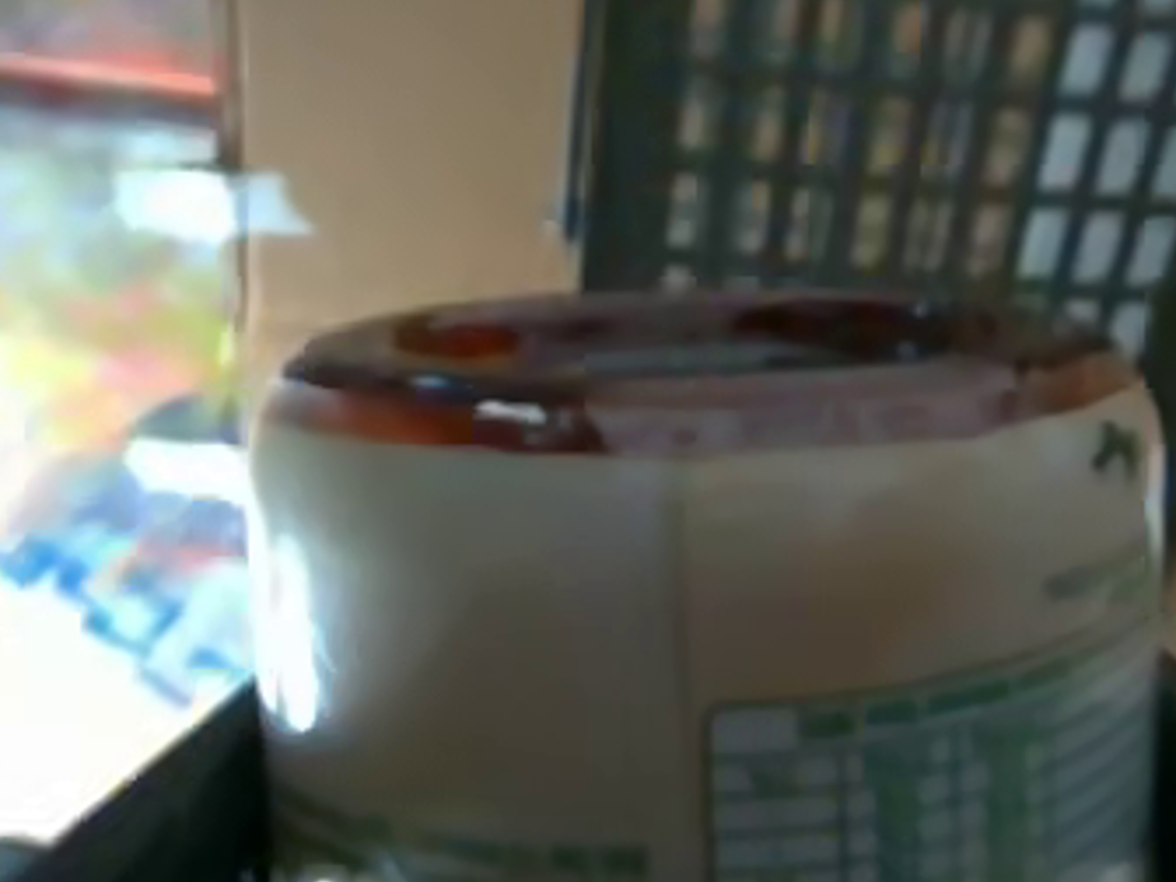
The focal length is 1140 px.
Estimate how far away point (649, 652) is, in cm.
6.1
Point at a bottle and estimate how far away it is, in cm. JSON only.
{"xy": [698, 631], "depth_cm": 6.1}
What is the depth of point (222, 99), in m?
0.891
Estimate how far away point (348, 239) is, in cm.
93.2
